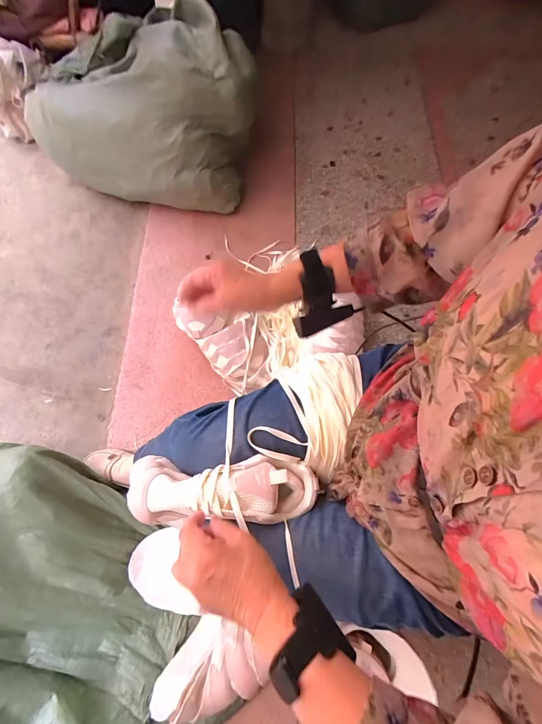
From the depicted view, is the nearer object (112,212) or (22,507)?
(22,507)

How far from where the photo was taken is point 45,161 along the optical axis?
124.3 cm

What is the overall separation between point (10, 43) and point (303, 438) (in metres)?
1.578

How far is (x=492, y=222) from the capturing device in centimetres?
25.8

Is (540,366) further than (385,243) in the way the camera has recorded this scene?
No

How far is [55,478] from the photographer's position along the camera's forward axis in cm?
65.9

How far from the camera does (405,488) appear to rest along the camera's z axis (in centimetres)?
31.7

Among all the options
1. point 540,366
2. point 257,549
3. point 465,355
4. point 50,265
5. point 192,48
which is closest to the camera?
point 540,366

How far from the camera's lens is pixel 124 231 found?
1.138 meters

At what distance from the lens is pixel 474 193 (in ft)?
0.928

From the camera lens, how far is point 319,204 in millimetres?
1168

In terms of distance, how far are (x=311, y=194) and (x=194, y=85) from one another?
19.68 inches

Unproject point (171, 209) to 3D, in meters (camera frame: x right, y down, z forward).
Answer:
(-0.347, -0.525, 1.126)

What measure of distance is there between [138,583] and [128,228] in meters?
1.068

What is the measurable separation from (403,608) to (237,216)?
1.107 meters

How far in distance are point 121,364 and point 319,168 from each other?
1.006 metres

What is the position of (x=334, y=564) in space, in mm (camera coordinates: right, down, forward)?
(72, 233, 373)

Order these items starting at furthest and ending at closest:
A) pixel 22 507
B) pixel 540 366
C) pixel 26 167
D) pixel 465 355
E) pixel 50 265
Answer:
pixel 26 167 → pixel 50 265 → pixel 22 507 → pixel 465 355 → pixel 540 366

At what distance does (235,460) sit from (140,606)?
0.527 m

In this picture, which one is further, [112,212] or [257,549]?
[112,212]

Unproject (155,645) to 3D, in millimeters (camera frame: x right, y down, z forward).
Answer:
(-247, 603, 678)

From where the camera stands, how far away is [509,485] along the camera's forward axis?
0.176 meters

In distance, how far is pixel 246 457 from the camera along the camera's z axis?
0.437 m
